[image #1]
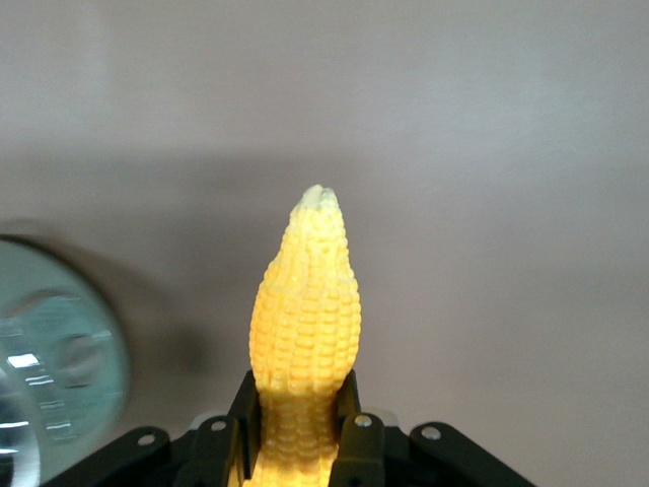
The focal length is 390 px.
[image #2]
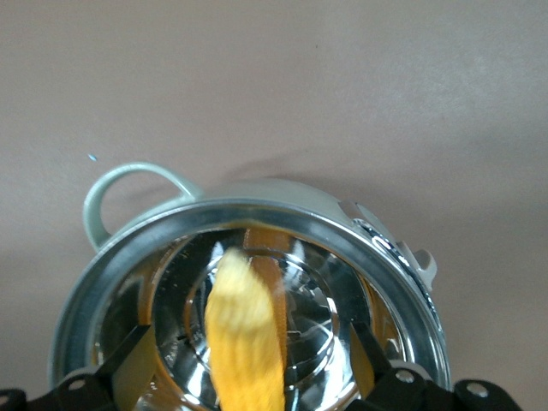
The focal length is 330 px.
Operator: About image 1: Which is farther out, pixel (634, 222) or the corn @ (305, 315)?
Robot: Pixel (634, 222).
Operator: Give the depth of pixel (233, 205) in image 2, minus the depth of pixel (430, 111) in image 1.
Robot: -16.4 cm.
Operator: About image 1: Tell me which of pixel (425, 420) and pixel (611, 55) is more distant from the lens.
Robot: Pixel (425, 420).
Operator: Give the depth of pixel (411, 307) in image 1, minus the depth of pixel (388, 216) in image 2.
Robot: 6.3 cm.
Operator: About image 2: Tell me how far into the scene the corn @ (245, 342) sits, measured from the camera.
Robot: 18.6 cm.
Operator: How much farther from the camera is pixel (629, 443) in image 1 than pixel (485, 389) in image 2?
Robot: 29.5 cm.
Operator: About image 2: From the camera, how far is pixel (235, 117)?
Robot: 30.0 cm.
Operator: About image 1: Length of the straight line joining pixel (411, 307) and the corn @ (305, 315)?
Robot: 25.2 cm.
